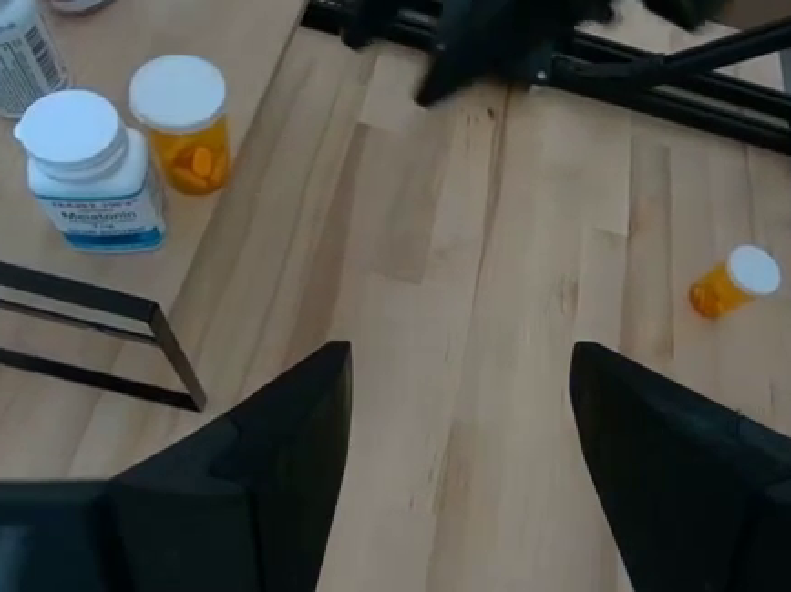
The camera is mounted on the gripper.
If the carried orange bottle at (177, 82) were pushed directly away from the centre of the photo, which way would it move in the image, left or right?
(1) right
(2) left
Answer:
2
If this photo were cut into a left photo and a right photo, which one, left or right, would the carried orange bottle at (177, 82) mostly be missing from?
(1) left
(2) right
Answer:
2
